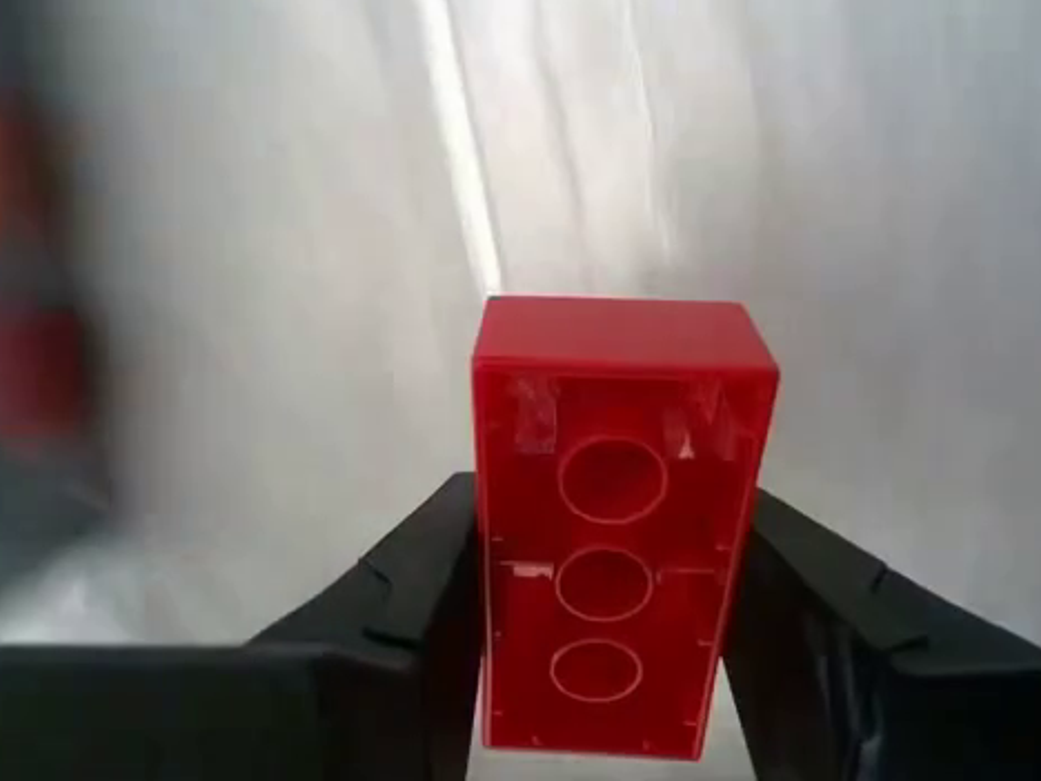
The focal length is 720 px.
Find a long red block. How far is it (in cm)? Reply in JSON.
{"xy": [621, 383], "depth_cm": 7.4}
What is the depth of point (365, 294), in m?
0.169
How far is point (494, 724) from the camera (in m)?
0.096
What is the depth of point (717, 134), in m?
0.138
